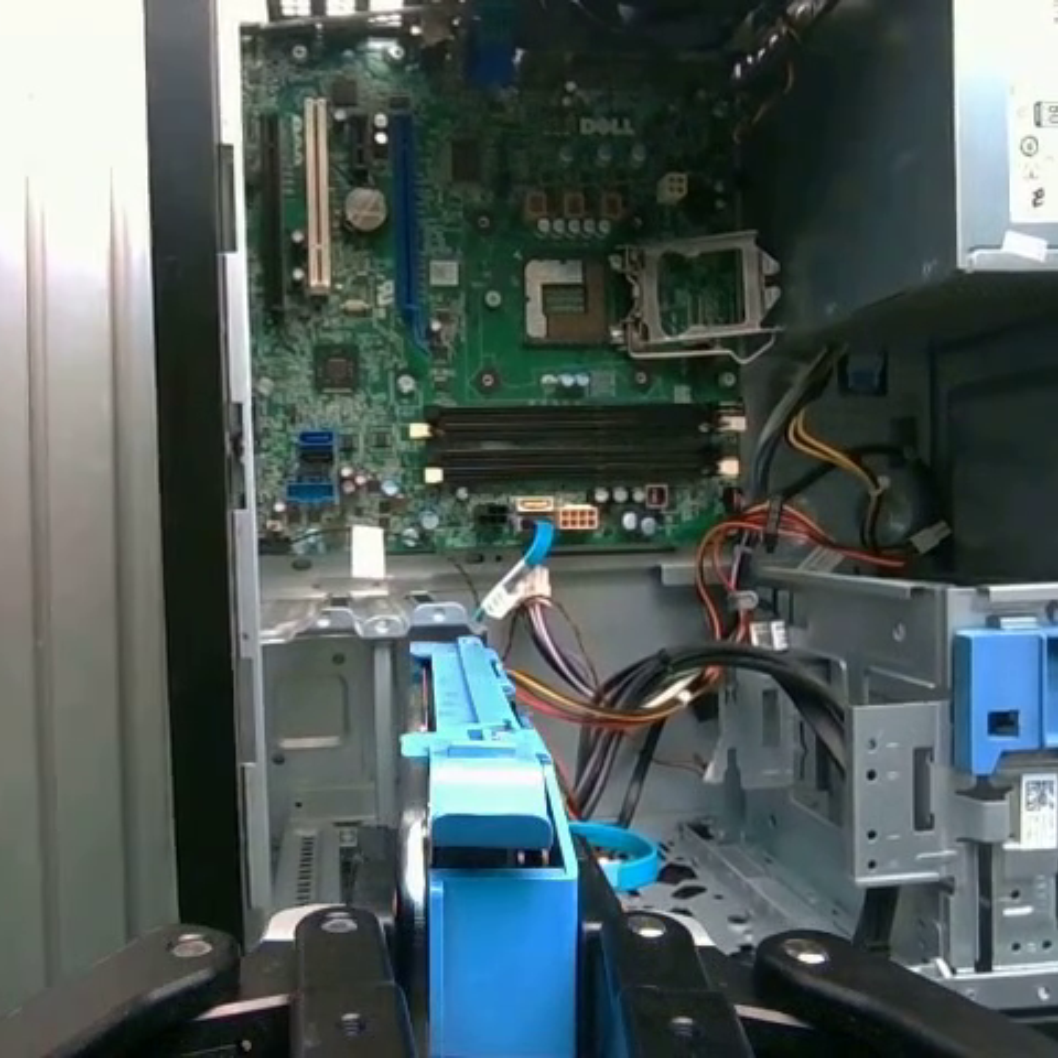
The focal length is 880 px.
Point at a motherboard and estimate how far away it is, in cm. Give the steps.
Pixel: (510, 285)
Endpoints: (505, 85), (512, 539)
Size in the image = √((512 - 505)² + (539 - 85)²) = 454 px
True size ≈ 21.7 cm
Depth = focal length · true size / size in the image = 880 · 21.7 / 454 = 42.1 cm
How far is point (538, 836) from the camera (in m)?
0.116
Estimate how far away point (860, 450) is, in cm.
44.1
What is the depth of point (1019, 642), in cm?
27.8
